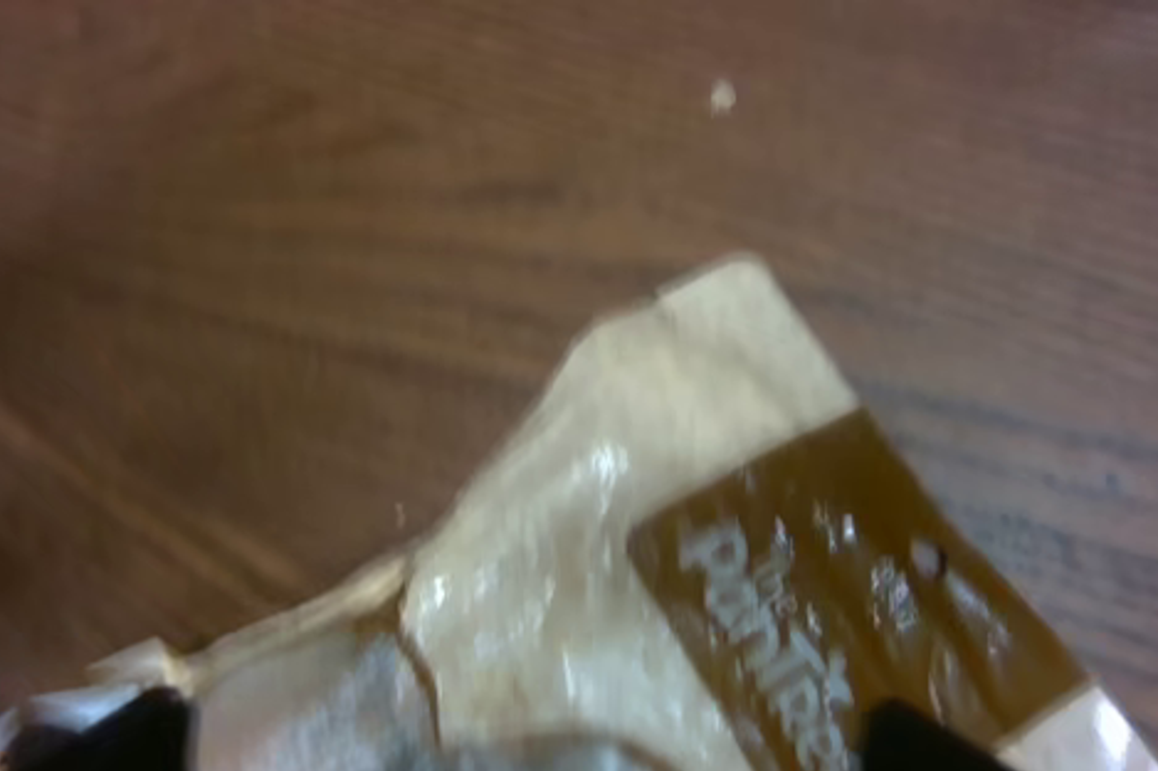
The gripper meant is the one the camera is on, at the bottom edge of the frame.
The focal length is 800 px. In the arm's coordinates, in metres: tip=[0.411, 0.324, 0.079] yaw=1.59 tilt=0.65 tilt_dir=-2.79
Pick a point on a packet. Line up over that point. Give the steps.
Packet: pixel (556, 707)
Going straight down, the gripper lands at: (622, 680)
Offset right in the picture ~ -0.012 m
Offset up in the picture ~ -0.005 m
Picture right, in the arm's axes = (cos(yaw), sin(yaw)) = (cos(1.59), sin(1.59)) = (-0.019, 1.000)
Picture up, in the arm's axes = (-sin(yaw), cos(yaw)) = (-1.000, -0.019)
Move = offset right * picture right + offset up * picture up = -0.012 * (-0.019, 1.000) + (-0.005) * (-1.000, -0.019) = (0.005, -0.012) m
Goal = tip + move = (0.411, 0.324) + (0.005, -0.012) = (0.416, 0.312) m
Distance to move = sqrt(0.005**2 + (-0.012)**2) = 0.013 m
Lined up before the move (within 0.02 m)? 0.013 < 0.02, so yes
